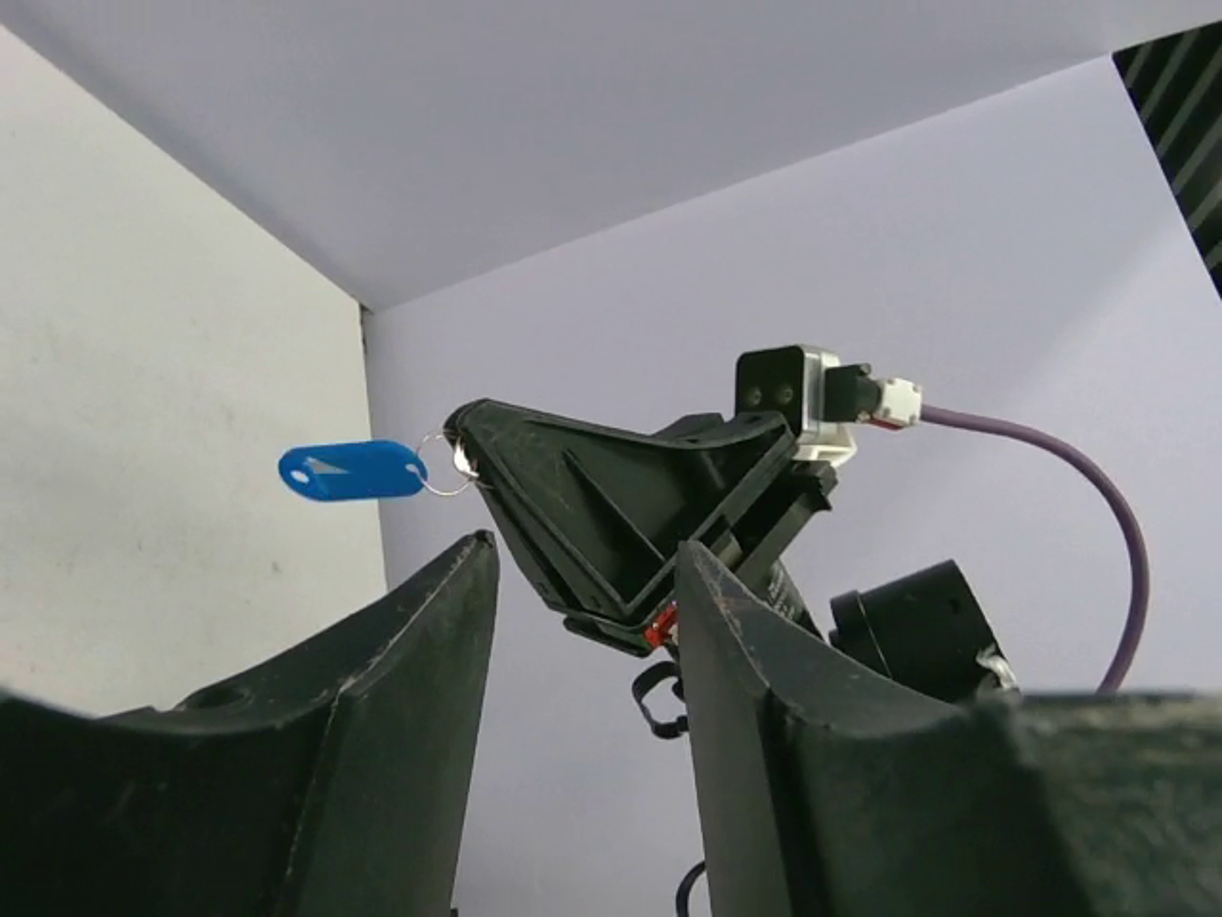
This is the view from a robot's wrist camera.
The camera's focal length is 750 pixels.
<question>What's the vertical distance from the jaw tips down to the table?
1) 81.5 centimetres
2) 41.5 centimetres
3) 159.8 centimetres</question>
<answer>2</answer>
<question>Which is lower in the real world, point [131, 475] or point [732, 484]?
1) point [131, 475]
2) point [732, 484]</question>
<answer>1</answer>
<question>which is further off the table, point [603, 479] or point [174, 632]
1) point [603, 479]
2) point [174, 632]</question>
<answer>1</answer>
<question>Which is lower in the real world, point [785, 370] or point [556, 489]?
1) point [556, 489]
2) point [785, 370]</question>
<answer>1</answer>
